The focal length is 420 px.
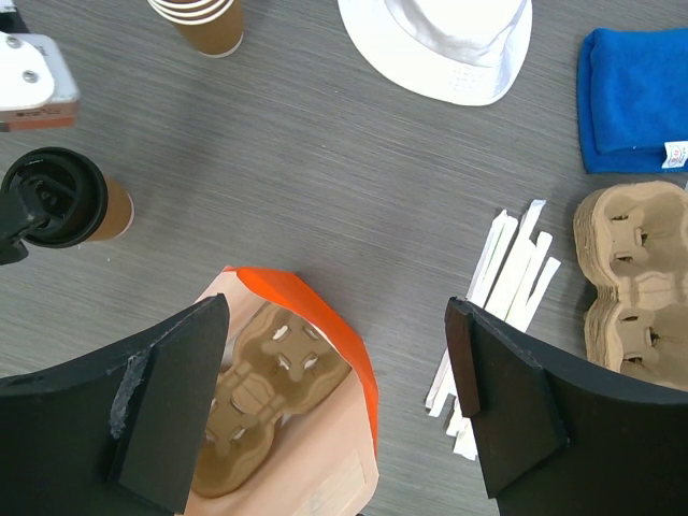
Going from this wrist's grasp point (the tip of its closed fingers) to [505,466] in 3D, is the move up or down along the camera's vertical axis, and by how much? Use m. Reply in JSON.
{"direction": "down", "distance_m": 0.032}

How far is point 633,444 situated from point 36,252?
0.548 m

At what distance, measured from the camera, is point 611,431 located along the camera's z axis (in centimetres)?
6.1

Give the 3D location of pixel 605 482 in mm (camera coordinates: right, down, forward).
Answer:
(41, 35, 65)

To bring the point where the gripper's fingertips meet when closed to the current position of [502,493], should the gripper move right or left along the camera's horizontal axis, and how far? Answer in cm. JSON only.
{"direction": "right", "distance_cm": 4.1}

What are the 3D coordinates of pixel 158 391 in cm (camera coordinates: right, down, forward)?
(-4.2, 3.0, 9.5)

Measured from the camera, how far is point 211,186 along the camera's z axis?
46.5 centimetres

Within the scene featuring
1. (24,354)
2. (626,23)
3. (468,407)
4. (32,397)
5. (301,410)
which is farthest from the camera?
(626,23)

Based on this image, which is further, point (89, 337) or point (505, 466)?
point (89, 337)

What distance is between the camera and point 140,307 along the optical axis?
1.502ft

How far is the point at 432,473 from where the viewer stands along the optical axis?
468 mm

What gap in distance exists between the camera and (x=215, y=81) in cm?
46.8

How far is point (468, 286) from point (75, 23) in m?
0.527

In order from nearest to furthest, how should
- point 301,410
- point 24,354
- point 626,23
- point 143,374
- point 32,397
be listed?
1. point 32,397
2. point 143,374
3. point 301,410
4. point 24,354
5. point 626,23

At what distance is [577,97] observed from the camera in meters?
0.483

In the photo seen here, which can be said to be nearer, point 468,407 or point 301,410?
point 468,407

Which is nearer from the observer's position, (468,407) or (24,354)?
(468,407)

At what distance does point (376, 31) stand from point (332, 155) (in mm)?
144

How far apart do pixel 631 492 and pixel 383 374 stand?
1.375 feet

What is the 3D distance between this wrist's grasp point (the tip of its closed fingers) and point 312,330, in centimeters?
31.6

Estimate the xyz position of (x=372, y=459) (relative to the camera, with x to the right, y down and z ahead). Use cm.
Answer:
(1.3, 9.6, 20.0)

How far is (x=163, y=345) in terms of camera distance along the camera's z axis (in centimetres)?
9.7

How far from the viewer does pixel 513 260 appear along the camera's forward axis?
471mm

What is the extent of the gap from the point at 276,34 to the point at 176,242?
10.20 inches

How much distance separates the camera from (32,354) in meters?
0.451

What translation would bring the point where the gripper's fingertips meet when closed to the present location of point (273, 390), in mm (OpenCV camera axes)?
(-71, 119, 284)

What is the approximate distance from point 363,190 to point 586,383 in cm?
41.1
